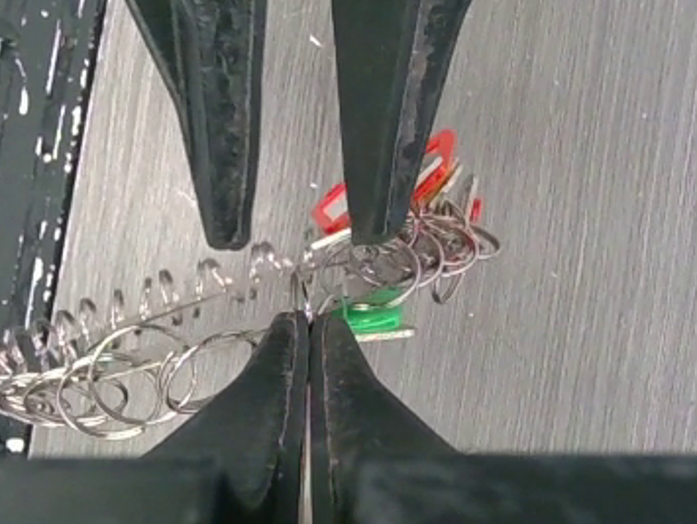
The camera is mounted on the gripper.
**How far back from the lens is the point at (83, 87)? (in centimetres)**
41.1

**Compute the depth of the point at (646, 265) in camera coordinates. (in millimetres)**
437

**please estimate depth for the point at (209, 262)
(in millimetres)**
414

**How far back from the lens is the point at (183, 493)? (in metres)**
0.039

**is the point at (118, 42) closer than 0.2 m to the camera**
nope

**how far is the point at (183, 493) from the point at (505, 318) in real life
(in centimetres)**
40.6

